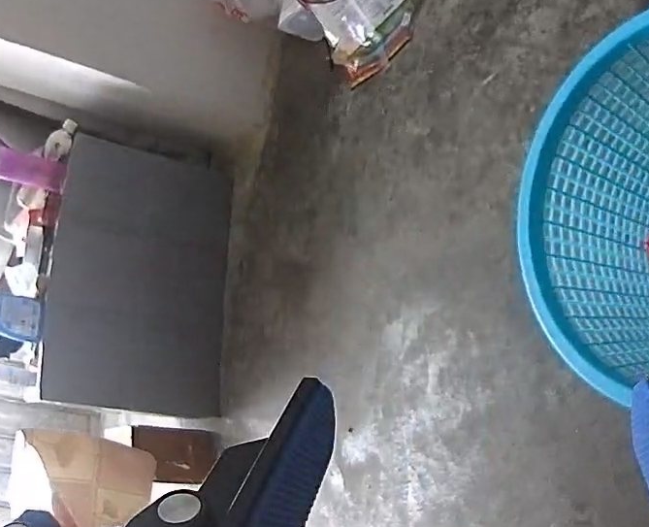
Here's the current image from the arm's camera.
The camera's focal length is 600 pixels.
Let me check the distance from the surface at (644, 515) to the surface at (5, 321). (Unit: meters)
1.130
Looking at this photo, what's the depth of the surface at (221, 97) (meters)?
1.303
the depth at the surface at (193, 252) (meters)?
1.333
What's the front-to-back distance from the surface at (606, 138) to the surface at (135, 28), relative to the camera (meters)?
0.790
Along the viewing direction, how far away is the surface at (644, 515) (meters)?
0.467
which is nearer, the surface at (5, 321) or the surface at (20, 104)
surface at (5, 321)
distance the surface at (135, 28) and the surface at (606, 138)
(Unit: meters)
1.094
